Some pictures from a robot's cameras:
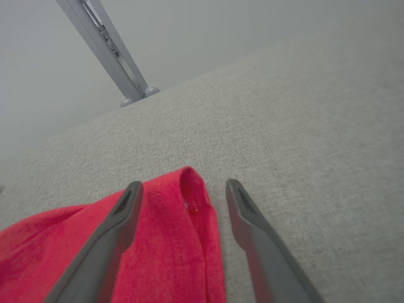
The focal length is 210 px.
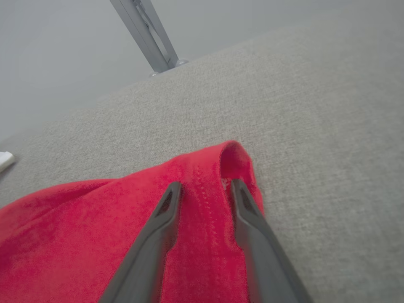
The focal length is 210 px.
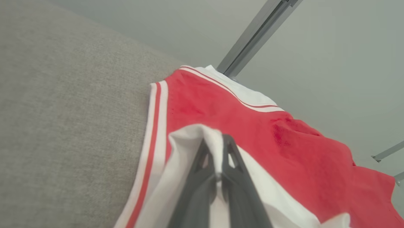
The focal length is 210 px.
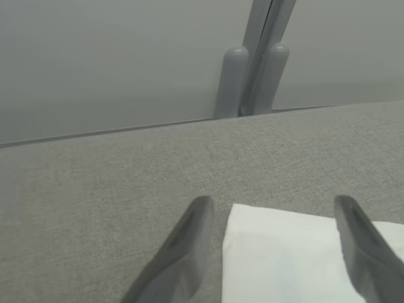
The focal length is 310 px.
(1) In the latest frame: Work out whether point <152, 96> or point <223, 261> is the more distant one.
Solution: point <152, 96>
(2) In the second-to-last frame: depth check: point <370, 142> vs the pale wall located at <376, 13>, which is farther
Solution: point <370, 142>
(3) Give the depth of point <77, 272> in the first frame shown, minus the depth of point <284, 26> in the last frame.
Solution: -13.9 inches
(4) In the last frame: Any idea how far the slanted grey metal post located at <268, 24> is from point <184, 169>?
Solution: approximately 11.4 inches
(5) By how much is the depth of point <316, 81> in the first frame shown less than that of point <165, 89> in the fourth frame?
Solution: 11.1 inches
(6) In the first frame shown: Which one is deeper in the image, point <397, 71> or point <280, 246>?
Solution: point <397, 71>
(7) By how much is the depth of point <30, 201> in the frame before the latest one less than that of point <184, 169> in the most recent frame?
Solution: 4.1 inches
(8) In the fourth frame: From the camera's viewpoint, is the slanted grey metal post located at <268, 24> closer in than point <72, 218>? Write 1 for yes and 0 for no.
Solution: 0
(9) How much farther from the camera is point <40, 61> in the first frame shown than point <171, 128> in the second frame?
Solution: 9.8 inches
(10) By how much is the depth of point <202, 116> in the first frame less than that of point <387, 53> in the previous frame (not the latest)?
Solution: 13.7 inches
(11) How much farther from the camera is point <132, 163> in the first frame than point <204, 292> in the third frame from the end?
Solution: 3.7 inches
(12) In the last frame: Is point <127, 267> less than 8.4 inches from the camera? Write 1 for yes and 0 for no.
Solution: 1
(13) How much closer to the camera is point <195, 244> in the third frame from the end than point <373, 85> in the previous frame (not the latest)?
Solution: 20.9 inches
